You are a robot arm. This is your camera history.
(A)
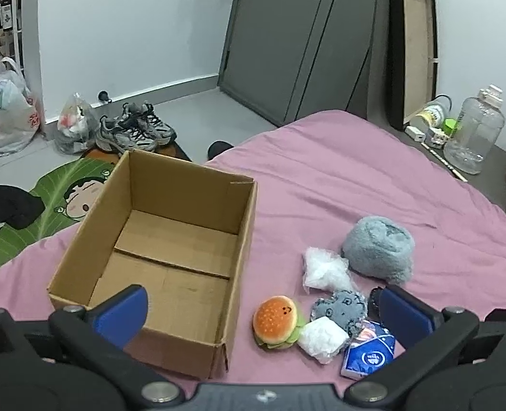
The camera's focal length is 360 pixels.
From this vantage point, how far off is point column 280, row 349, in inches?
13.7
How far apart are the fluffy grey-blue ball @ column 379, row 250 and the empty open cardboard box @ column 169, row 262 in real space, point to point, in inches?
9.6
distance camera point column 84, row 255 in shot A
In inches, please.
12.3
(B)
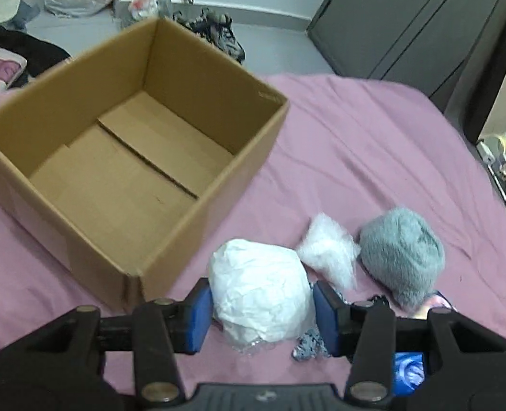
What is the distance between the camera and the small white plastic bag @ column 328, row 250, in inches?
12.0
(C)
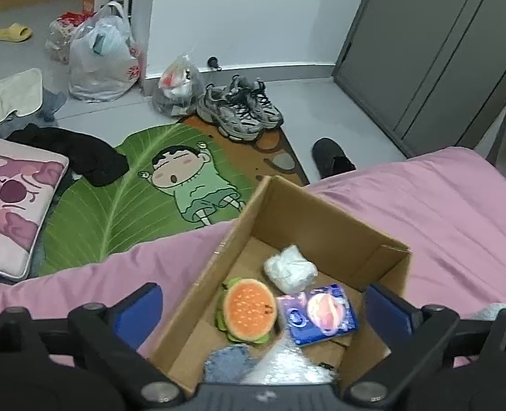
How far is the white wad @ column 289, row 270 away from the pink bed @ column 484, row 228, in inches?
14.0
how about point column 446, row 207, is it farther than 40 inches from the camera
no
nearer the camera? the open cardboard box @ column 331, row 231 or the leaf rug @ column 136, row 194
open cardboard box
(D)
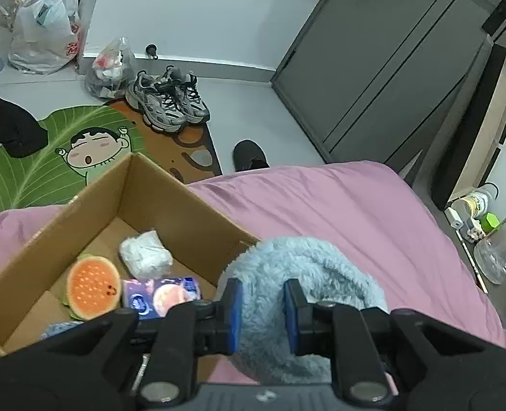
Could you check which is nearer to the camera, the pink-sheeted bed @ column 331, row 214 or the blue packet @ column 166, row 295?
blue packet
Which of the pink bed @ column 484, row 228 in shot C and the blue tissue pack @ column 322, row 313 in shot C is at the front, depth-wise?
blue tissue pack
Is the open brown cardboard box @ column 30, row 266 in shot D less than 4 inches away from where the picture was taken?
no
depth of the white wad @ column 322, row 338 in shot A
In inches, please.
13.2
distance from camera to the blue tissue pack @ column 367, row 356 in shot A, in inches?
13.0
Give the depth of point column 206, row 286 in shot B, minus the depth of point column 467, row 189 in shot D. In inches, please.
-27.7
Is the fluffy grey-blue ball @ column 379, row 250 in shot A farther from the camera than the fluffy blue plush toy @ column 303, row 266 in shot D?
yes
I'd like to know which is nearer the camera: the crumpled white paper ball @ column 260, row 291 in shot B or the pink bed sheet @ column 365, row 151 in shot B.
crumpled white paper ball
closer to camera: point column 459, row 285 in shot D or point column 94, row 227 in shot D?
point column 94, row 227 in shot D
